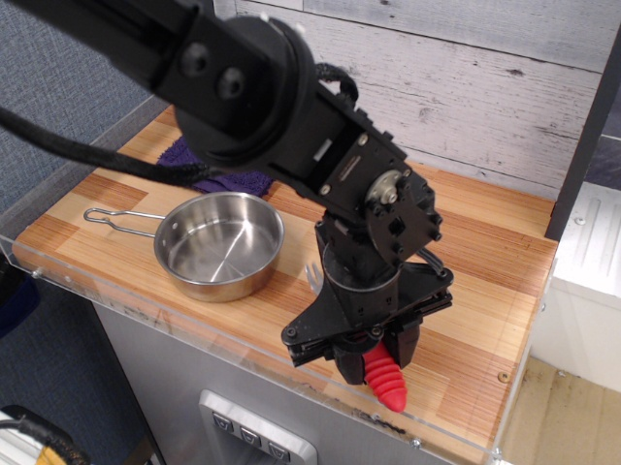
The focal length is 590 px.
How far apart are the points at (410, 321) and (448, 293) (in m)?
0.03
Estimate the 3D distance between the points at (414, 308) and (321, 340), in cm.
5.6
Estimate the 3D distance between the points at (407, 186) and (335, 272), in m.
0.07
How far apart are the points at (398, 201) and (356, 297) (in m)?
0.07
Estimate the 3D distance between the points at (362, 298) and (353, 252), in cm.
3.9
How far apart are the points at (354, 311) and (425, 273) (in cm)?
5.4
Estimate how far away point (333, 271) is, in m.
0.29
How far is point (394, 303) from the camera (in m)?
0.32
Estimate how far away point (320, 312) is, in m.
0.33
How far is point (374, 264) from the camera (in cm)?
27.4
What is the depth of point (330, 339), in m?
0.33
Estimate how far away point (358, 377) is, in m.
0.36
